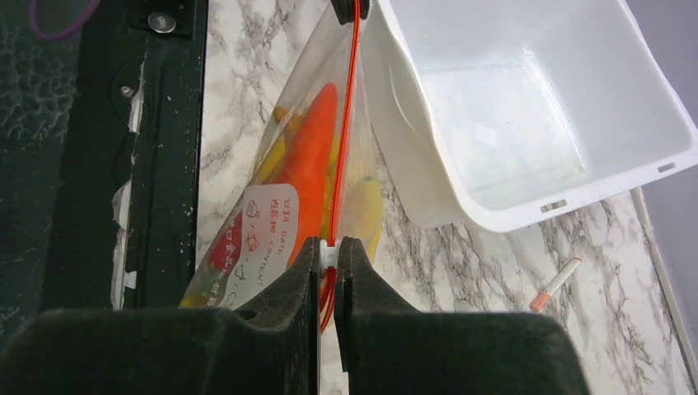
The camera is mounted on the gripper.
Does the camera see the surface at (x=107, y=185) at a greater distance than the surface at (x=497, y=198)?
no
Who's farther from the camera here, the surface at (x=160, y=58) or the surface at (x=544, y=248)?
surface at (x=544, y=248)
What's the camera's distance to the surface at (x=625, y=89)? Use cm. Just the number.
52.6
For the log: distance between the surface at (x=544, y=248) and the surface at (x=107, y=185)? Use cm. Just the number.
56.2
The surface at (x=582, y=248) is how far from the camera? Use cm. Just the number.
54.6
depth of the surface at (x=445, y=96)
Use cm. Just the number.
54.1
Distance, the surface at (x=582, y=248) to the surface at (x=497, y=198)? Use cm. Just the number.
16.8
